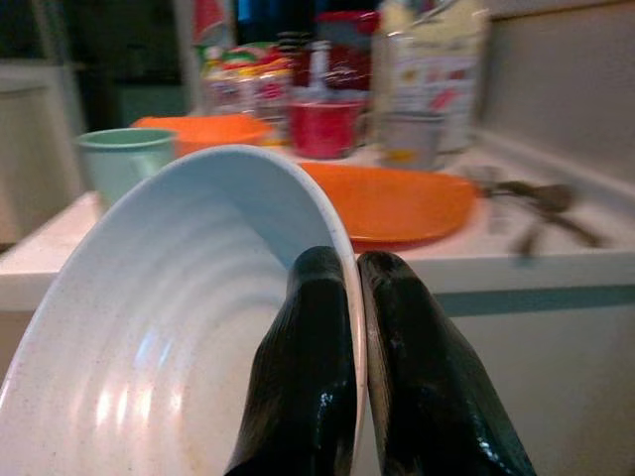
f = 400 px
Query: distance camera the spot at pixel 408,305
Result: 0.071m
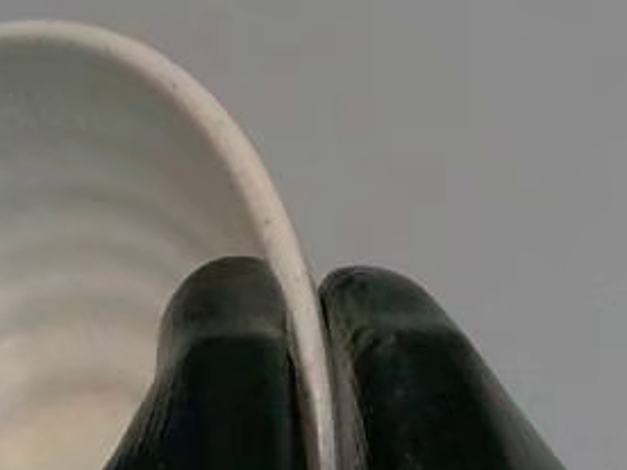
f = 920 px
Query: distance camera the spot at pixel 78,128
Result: 0.144m
